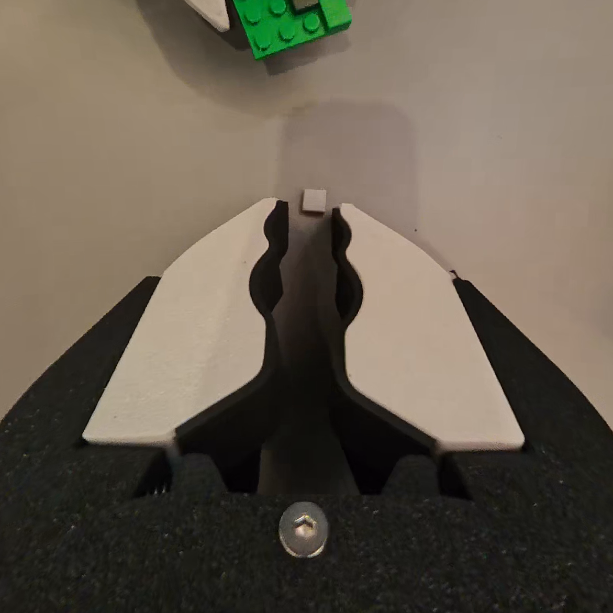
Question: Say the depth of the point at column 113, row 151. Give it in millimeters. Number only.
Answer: 145

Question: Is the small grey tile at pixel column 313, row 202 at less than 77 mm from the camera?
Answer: Nope

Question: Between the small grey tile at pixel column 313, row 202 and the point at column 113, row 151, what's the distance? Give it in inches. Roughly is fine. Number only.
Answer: 3

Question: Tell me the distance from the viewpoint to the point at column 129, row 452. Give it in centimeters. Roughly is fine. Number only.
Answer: 7

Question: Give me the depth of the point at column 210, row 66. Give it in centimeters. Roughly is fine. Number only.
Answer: 15

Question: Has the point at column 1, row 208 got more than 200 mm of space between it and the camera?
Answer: Nope

